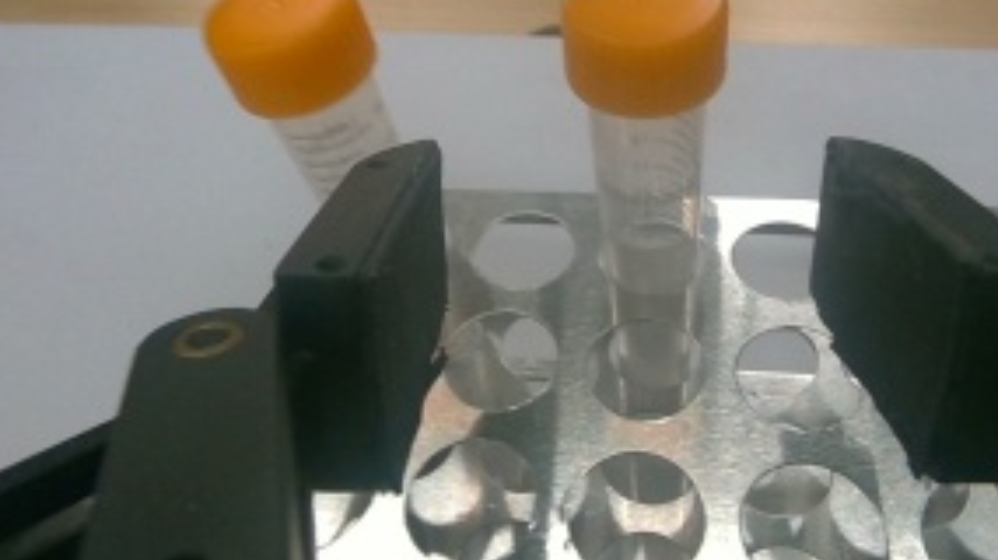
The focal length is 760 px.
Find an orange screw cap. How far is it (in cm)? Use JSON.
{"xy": [646, 5], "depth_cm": 9.2}
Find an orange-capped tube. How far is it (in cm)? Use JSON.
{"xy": [292, 43], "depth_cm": 9.5}
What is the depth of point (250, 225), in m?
0.252
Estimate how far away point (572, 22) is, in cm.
9.2
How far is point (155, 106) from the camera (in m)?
0.302
